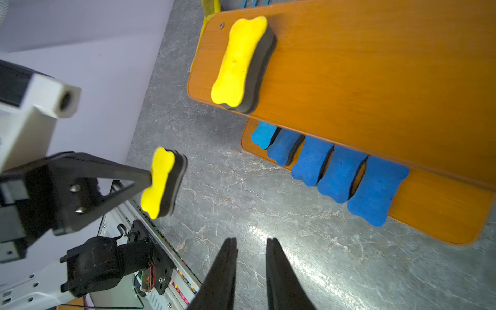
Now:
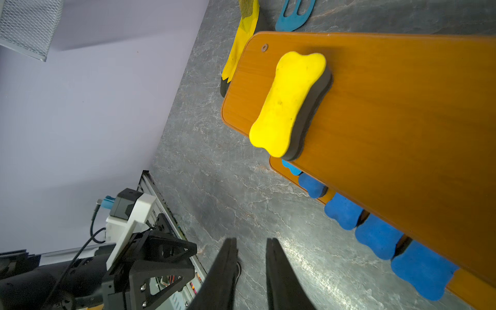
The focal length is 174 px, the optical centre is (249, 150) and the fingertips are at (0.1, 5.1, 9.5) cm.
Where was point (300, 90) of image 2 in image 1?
[249, 47]
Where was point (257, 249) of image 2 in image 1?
[236, 229]
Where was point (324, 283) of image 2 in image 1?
[298, 243]
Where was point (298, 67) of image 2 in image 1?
[246, 29]
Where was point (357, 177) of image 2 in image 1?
[301, 111]
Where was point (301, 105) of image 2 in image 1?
[251, 58]
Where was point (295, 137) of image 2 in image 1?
[249, 87]
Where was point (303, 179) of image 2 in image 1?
[271, 151]
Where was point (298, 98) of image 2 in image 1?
[248, 54]
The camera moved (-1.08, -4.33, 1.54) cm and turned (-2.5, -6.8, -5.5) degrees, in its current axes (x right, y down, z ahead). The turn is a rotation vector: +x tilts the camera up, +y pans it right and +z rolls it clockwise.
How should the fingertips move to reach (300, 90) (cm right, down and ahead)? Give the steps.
Same point in image 1: (249, 47)
Lens distortion: small
Corrected for the turn = (249, 47) rotated by (2.5, 6.8, 5.5) degrees = (281, 37)
Shift in y = 37 - 90 = -53 px
Pixels from centre = 37 - 150 = -113 px
Depth = (focal length * move down - pixels from centre * move ahead) / shift = (174 * (-4.33) - (-113) * 1.54) / (-53) = (-753.42 - (-174.02)) / (-53) = -579.4 / (-53) = 10.9 cm
Right of the camera ≈ 3.2 cm
Down from the camera ≈ -3.5 cm
From the fingertips = (right, down, depth) - fingertips = (3.2, -3.5, 10.9) - (0.1, 5.1, 9.5) = (3.1, -8.6, 1.4) cm
Between the fingers? no
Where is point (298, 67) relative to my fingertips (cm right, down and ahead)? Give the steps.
Same point in image 1: (246, 29)
Lens distortion: small, but non-square pixels can throw off triangulation
Estimated depth ≈ 12.2 cm
Right of the camera ≈ 3.5 cm
Down from the camera ≈ -5.5 cm
From the fingertips = (right, down, depth) - fingertips = (3.5, -5.5, 12.2) - (0.1, 5.1, 9.5) = (3.4, -10.6, 2.7) cm
Between the fingers? no
